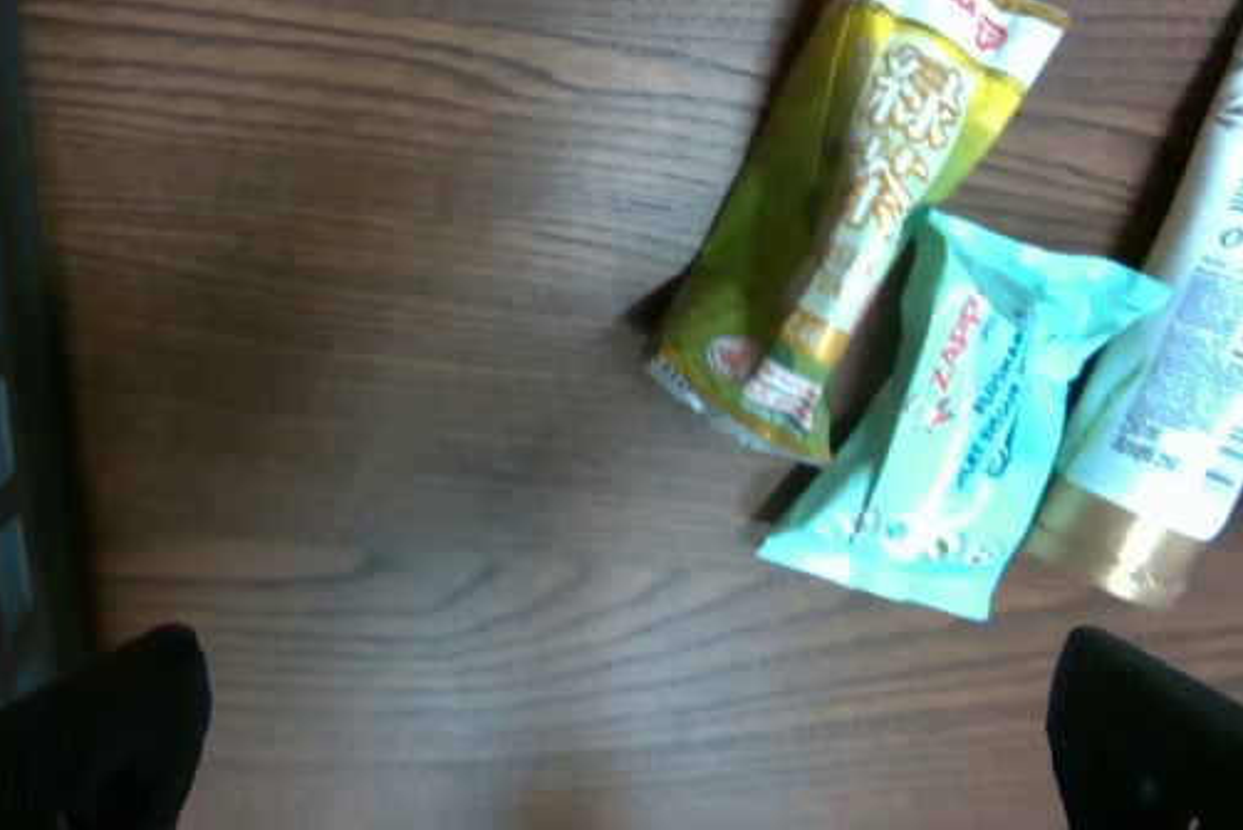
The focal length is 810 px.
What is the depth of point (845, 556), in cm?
25.4
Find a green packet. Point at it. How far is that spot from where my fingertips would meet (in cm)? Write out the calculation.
Where the fingertips would meet: at (606, 672), depth: about 9.5 cm
Green packet: at (905, 524), depth: about 24.4 cm
Forward = object depth - fingertip depth = 24.4 - 9.5 = 14.9 cm
Right of the fingertips: about 8.9 cm
Down from the fingertips: about 0.8 cm
Distance = sqrt(forward^2 + right^2 + down^2) = sqrt(14.9^2 + 8.9^2 + 0.8^2) = 17.4 cm
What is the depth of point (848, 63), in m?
0.194
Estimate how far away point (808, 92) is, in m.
0.210
